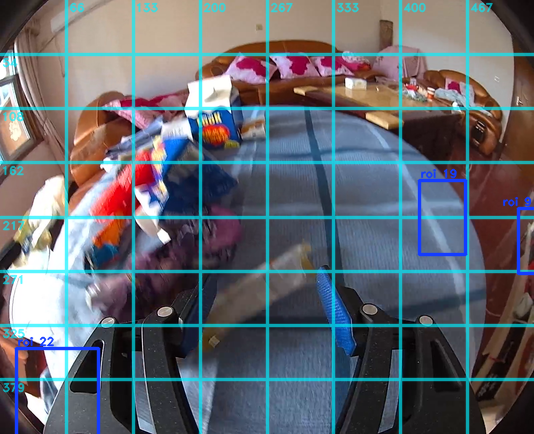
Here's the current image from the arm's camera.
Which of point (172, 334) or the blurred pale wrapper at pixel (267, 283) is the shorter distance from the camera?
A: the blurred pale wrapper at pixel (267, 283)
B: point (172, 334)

B

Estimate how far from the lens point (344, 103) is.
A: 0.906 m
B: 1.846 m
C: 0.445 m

A

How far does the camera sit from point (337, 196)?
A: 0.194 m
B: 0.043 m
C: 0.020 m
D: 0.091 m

A

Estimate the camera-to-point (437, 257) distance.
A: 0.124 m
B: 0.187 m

A

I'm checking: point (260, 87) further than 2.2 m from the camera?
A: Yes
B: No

B

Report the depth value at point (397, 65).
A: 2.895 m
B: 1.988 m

B

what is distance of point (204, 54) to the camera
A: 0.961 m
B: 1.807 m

B

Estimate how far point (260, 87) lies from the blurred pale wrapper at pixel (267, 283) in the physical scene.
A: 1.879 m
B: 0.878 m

A

